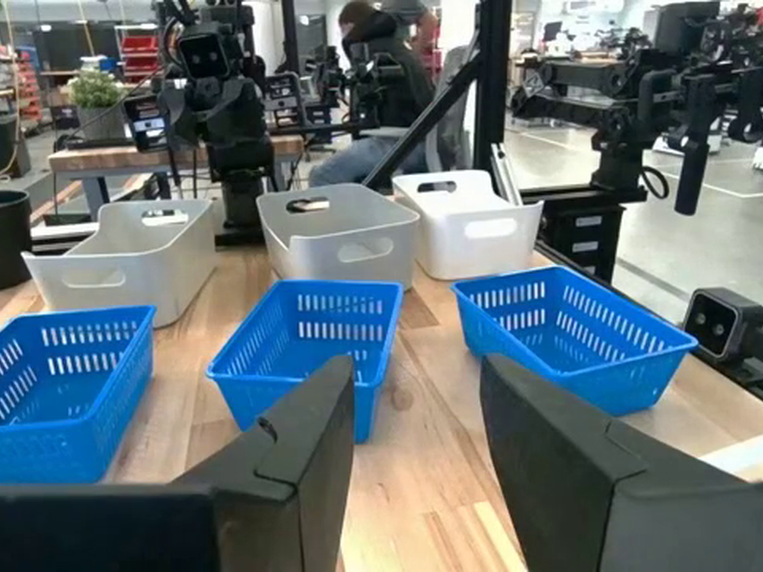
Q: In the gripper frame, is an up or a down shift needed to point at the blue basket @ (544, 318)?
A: Down.
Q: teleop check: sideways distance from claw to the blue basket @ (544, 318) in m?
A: Right 0.141 m.
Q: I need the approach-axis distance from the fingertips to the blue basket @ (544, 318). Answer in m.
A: 0.338 m.
